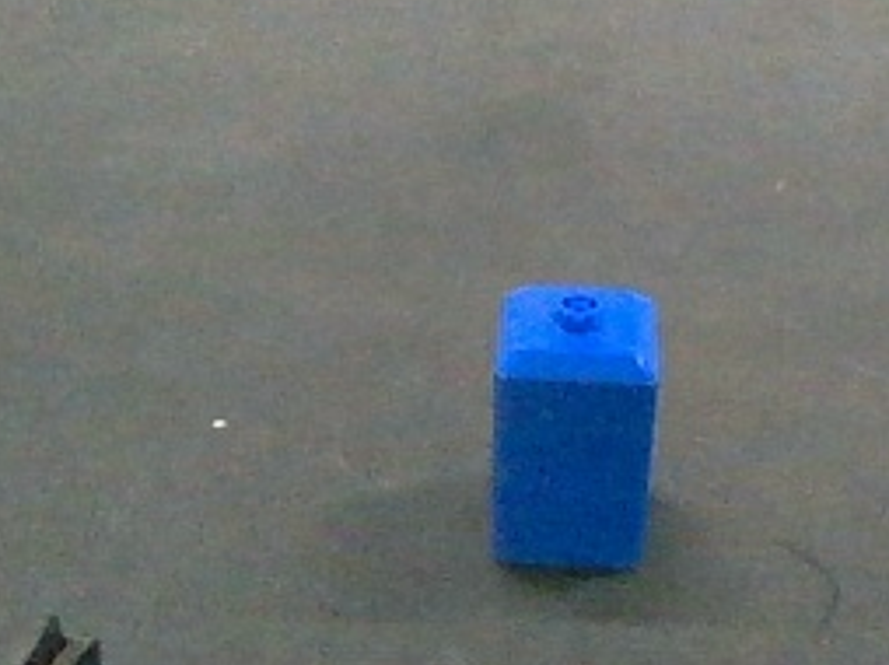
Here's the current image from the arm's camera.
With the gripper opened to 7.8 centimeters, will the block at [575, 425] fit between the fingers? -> yes
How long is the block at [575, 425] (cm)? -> 8.2 centimeters
